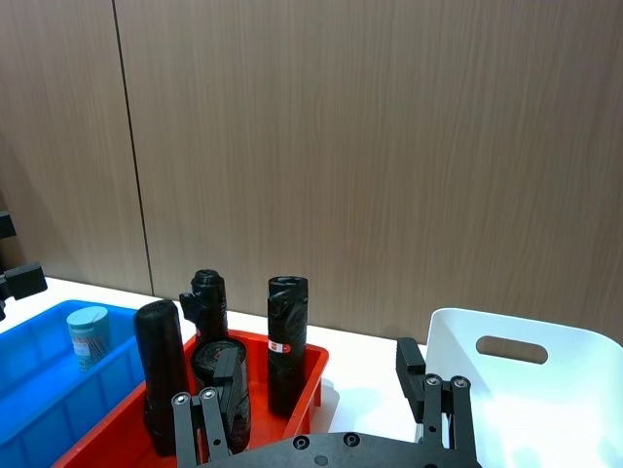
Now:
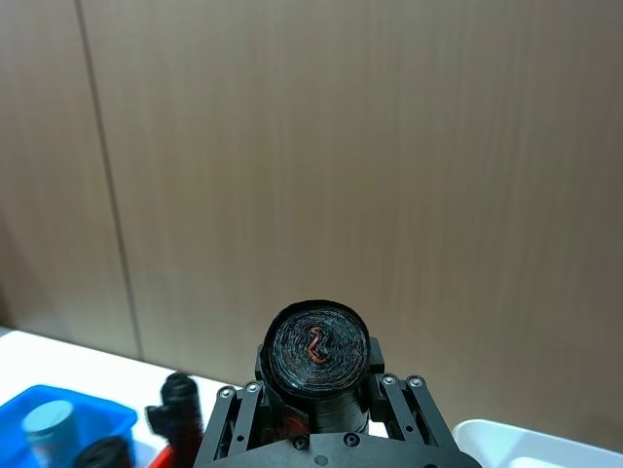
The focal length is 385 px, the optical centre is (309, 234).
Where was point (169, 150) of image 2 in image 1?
[189, 98]
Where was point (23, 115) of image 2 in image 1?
[51, 67]
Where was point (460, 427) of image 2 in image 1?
[435, 313]
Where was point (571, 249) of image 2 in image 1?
[524, 173]
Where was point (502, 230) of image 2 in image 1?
[471, 160]
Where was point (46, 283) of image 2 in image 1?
[63, 226]
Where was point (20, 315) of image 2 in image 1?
[36, 259]
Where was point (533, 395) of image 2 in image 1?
[495, 301]
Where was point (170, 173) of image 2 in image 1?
[189, 118]
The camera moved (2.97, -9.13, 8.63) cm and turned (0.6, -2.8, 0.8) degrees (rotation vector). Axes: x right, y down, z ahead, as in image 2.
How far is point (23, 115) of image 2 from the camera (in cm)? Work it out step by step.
In image 1: (51, 67)
Lens distortion: small
With the camera's turn undone = (51, 67) rotated by (-0.6, 2.8, -0.8) degrees = (76, 80)
Shift in x = 76 - 23 = 53 px
Pixels from centre = 76 - 309 = -233 px
Depth = (focal length * move right - pixels from centre * move ahead) / shift = (385 * 2.97 - (-233) * 8.63) / 53 = (1143.45 - (-2010.79)) / 53 = 3154.24 / 53 = 59.5 cm
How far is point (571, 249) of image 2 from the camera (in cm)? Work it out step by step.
In image 1: (524, 173)
Lens distortion: small
With the camera's turn undone = (524, 173) rotated by (-0.6, 2.8, -0.8) degrees = (548, 172)
Shift in y = 172 - 249 = -77 px
Pixels from centre = 172 - 234 = -62 px
Depth = (focal length * move down - pixels from centre * move ahead) / shift = (385 * (-9.13) - (-62) * 8.63) / (-77) = (-3515.05 - (-535.06)) / (-77) = -2979.99 / (-77) = 38.7 cm
